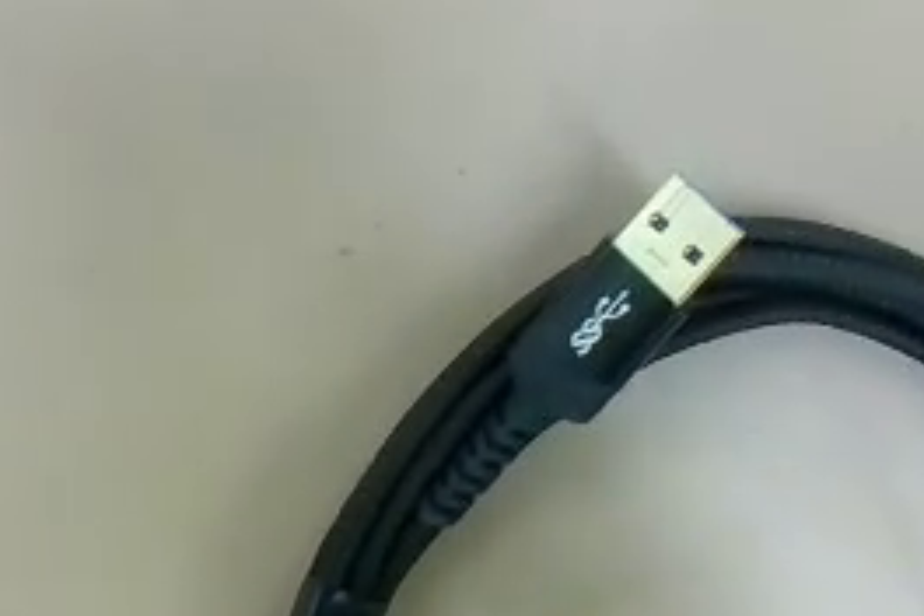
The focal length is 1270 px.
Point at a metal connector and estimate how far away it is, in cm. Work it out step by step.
Location: (680, 236)
Endpoints: (643, 275), (712, 206)
Apparent span = sqrt((712 - 643)**2 + (275 - 206)**2) = 98 px
Actual span ~ 1.3 cm
Depth = focal length * actual span / apparent span = 1270 * 1.3 / 98 = 16.8 cm
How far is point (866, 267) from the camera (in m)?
0.17
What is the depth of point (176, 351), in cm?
18.7
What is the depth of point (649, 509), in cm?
18.8
